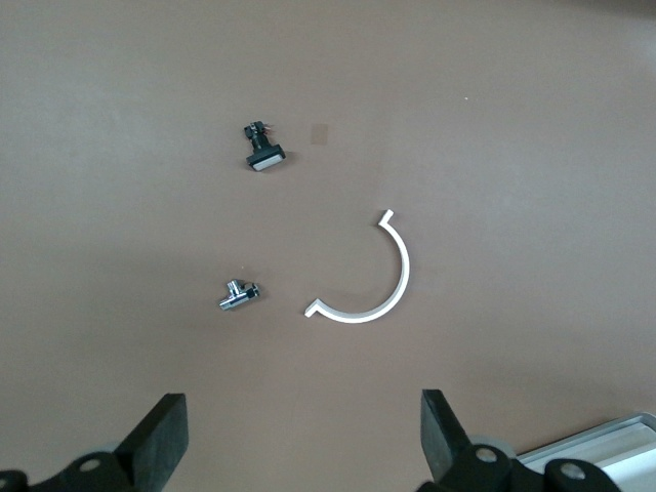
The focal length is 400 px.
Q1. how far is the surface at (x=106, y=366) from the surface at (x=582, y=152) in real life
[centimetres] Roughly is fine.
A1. 78 cm

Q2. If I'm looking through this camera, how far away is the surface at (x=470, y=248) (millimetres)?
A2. 580 mm

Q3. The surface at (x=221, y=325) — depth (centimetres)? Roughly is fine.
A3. 60 cm

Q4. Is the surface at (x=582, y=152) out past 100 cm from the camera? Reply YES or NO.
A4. NO

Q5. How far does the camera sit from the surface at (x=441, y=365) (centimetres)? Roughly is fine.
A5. 60 cm

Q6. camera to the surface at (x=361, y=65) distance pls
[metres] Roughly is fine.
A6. 0.56 m

